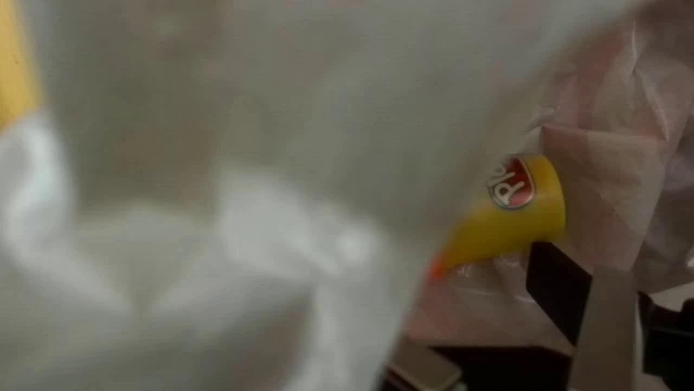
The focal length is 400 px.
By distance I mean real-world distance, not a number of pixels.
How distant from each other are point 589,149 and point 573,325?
0.075m

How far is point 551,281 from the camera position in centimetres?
12.9

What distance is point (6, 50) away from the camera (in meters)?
0.217

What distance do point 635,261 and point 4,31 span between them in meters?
0.329

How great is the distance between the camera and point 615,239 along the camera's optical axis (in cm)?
16.4

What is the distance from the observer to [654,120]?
0.486ft

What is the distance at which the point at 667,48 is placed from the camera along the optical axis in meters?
0.139

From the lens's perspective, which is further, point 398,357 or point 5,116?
point 5,116

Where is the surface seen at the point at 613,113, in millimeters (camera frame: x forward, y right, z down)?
(152, 101, -32)

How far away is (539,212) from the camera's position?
0.471ft

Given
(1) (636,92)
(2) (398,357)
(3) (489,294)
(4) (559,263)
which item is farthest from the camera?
(3) (489,294)

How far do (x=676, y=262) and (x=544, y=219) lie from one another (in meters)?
0.069

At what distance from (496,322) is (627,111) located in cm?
10.5

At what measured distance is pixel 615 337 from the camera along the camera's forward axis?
0.266ft

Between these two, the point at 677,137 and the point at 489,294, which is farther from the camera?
the point at 489,294

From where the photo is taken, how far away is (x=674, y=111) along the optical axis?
0.476ft

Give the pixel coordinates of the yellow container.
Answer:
(512, 220)

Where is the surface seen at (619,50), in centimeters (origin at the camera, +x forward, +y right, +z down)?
(14.6, 9.9, -5.4)
